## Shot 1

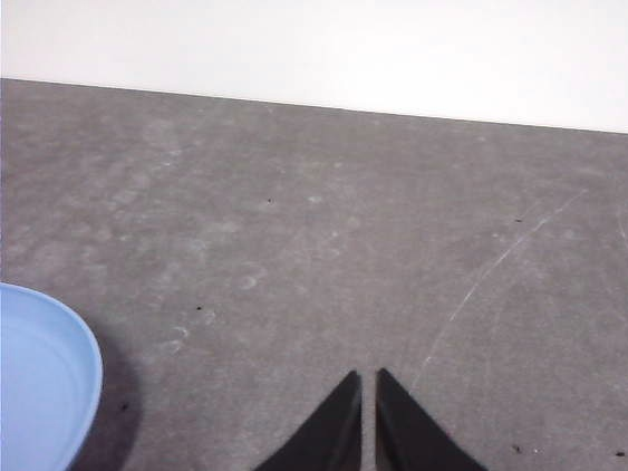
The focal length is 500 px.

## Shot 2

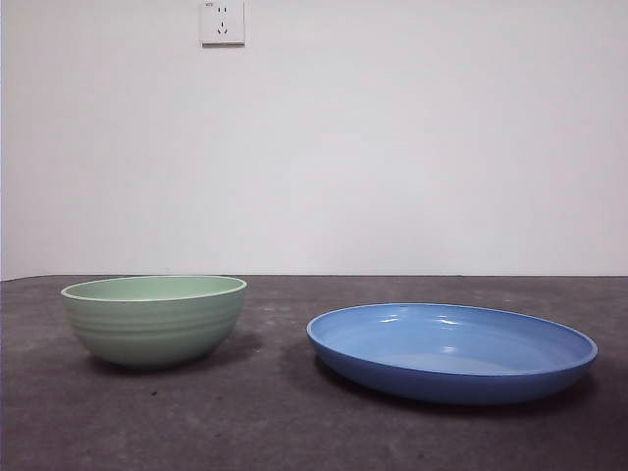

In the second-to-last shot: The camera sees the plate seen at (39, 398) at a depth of 24.8 centimetres.
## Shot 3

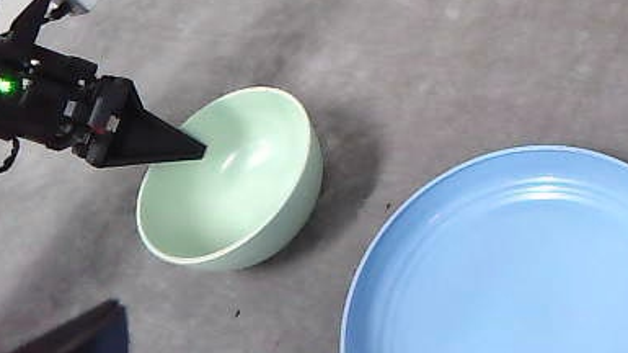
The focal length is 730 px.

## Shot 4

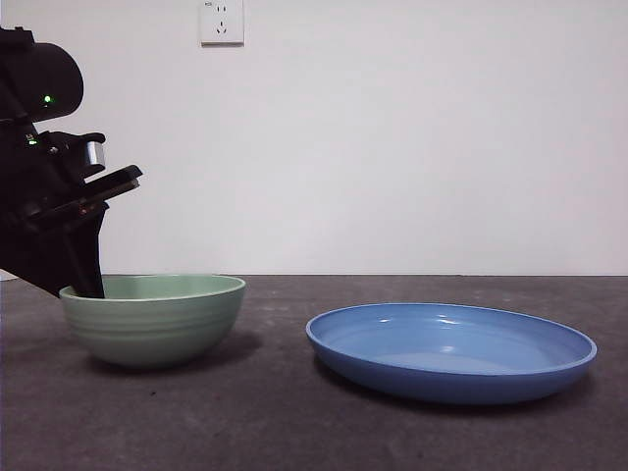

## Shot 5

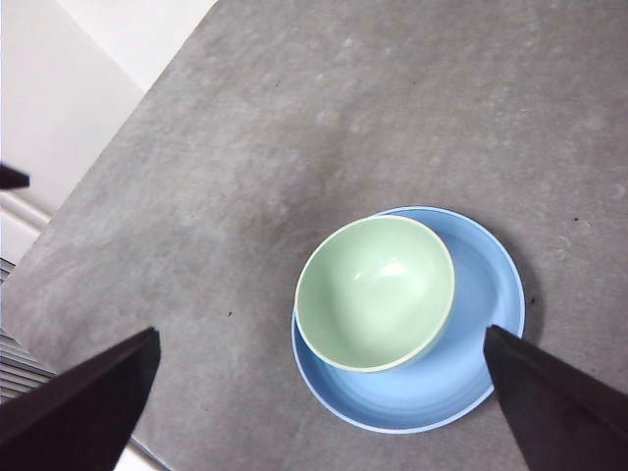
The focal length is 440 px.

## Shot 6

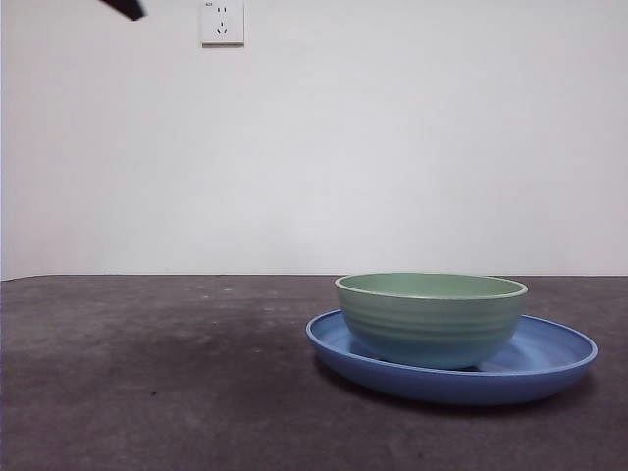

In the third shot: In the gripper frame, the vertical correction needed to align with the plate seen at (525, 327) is 16.0 centimetres down.
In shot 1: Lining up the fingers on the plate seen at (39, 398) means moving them 16.1 centimetres to the left and 7.8 centimetres down.
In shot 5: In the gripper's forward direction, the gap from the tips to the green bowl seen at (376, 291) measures 26.2 centimetres.
